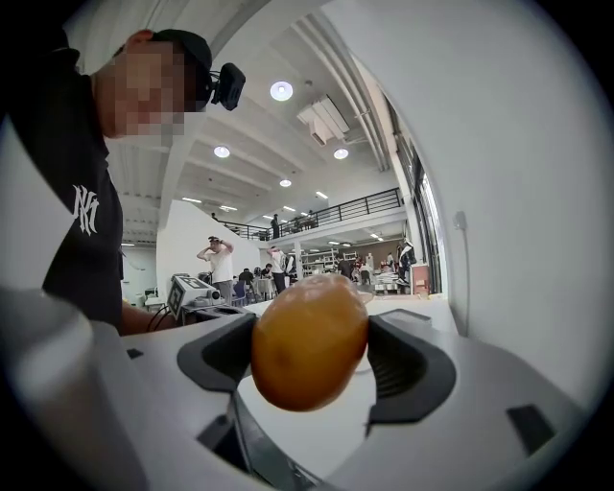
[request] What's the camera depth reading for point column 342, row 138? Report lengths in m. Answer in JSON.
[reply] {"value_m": 4.17}
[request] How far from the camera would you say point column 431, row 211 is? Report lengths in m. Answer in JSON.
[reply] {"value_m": 2.09}
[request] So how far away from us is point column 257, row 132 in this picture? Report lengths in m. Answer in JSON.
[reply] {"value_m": 3.72}
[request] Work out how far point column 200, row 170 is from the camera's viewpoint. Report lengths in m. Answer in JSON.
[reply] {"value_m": 4.36}
